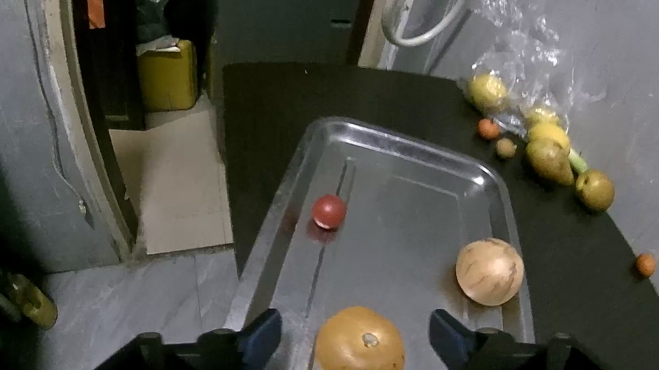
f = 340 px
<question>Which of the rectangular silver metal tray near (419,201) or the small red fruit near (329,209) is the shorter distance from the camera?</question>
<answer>the small red fruit</answer>
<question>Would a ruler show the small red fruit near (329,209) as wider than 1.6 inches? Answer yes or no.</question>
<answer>no</answer>
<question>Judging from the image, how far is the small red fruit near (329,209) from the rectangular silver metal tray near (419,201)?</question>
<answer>3.8 inches</answer>
